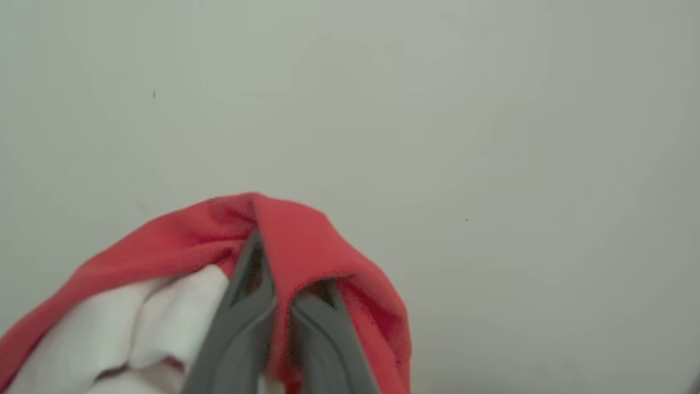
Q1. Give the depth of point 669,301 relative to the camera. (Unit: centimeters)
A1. 95.4 centimeters

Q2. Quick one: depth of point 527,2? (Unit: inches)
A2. 27.0 inches

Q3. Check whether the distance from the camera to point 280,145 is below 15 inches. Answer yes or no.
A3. No

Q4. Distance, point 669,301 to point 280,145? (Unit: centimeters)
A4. 86.9 centimeters

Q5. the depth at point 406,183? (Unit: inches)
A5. 27.9 inches

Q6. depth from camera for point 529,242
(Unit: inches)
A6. 31.7 inches

